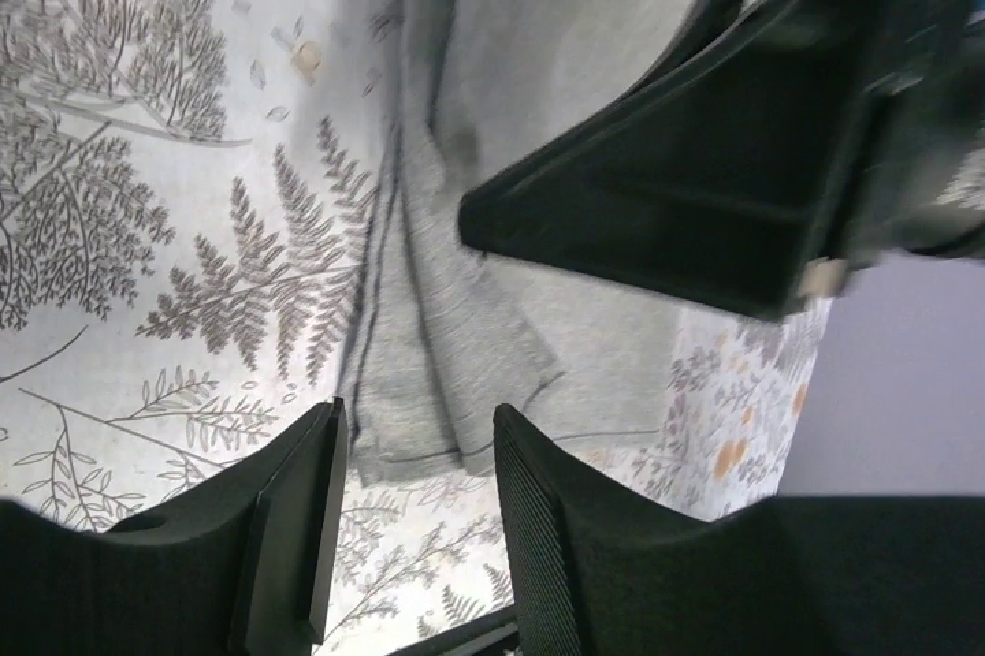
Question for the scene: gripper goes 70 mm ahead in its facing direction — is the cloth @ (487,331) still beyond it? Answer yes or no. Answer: Yes
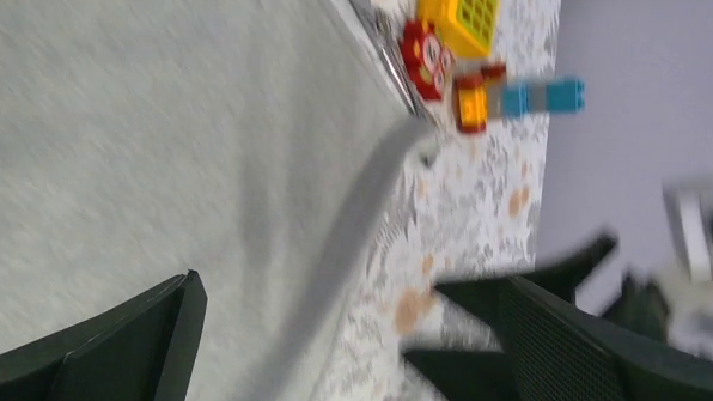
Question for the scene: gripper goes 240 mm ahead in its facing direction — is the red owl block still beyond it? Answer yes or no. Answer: Yes
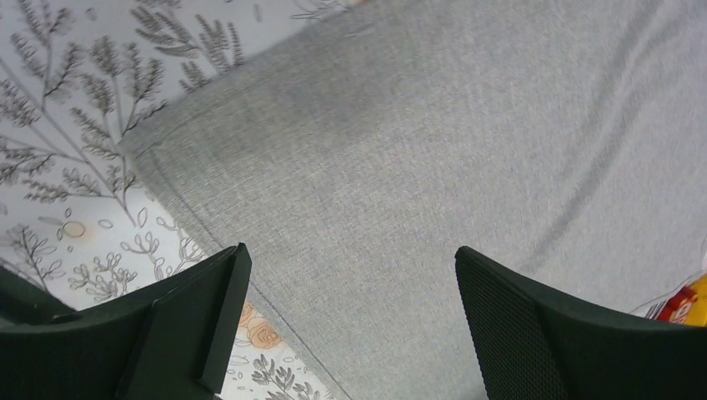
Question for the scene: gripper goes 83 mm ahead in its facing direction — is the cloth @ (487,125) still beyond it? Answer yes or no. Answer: Yes
